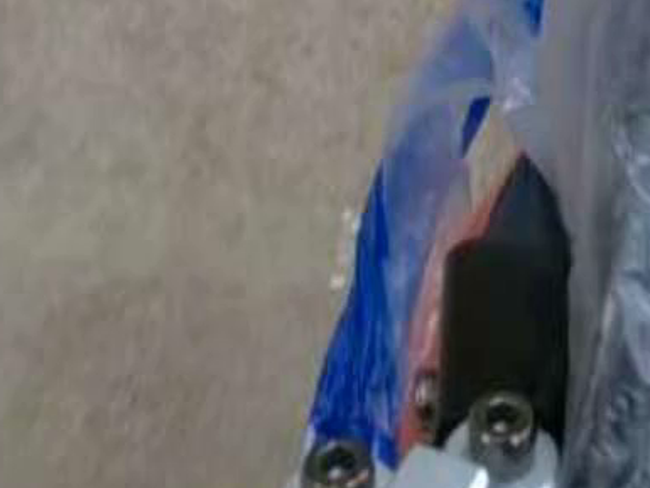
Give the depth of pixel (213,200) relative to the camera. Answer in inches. 20.6 inches
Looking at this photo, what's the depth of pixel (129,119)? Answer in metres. 0.530 metres
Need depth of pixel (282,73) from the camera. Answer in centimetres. 55.9 centimetres
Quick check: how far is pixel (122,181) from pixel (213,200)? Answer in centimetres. 5.2 centimetres
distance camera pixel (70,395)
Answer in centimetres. 47.2 centimetres
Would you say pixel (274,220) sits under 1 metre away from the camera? yes
